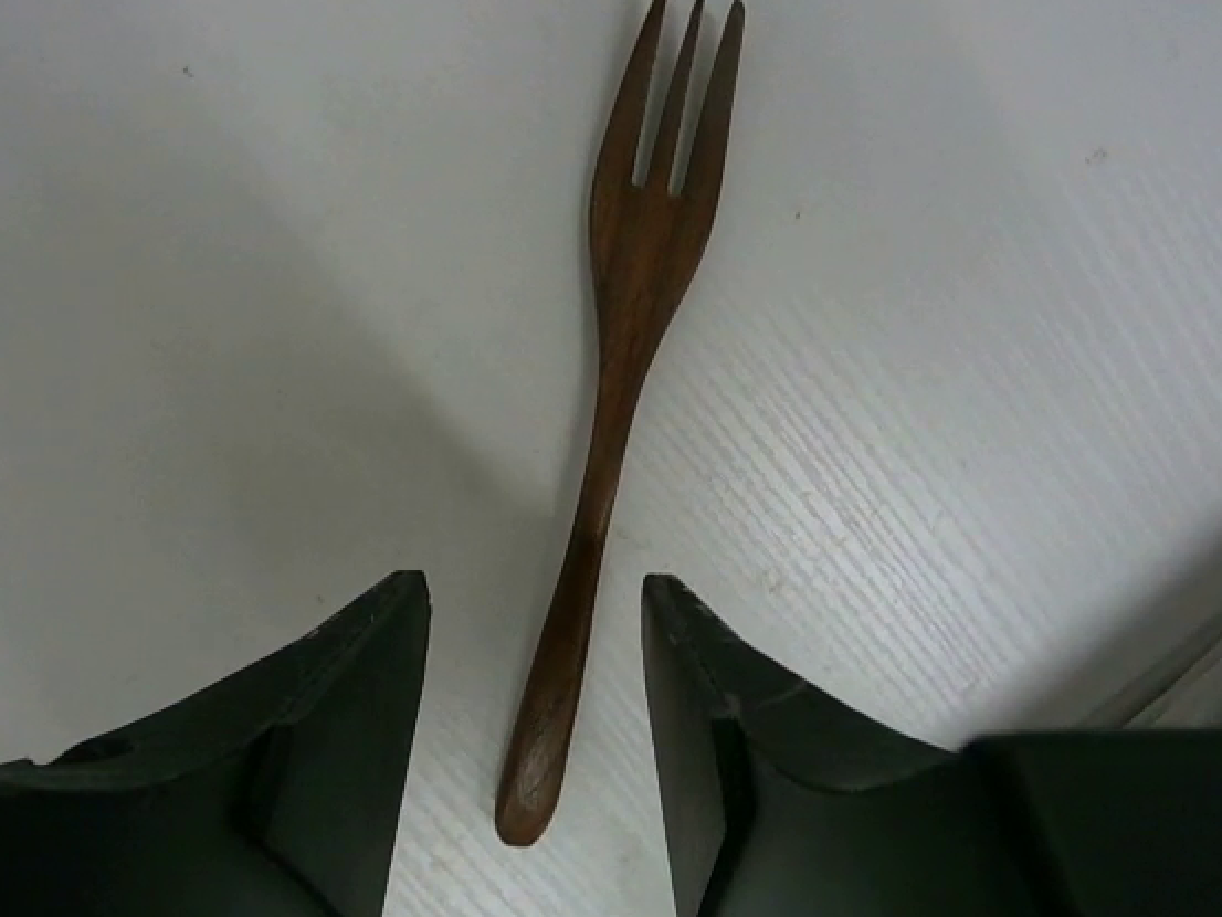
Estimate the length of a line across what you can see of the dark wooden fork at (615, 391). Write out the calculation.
Real size ≈ 16.3 cm
Edges: (524, 846), (692, 9)
Size in the image = √((692 − 524)² + (846 − 9)²) = 854 px
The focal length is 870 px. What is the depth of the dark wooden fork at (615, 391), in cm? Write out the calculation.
Distance from the camera = focal length × real size ÷ size in the image = 870 × 16.3 ÷ 854 = 16.6 cm
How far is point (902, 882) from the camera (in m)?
0.045
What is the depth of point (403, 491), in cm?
16.6
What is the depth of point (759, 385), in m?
0.169
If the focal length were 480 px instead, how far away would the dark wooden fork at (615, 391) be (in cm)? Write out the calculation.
Distance from the camera = focal length × real size ÷ size in the image = 480 × 16.3 ÷ 854 = 9.2 cm
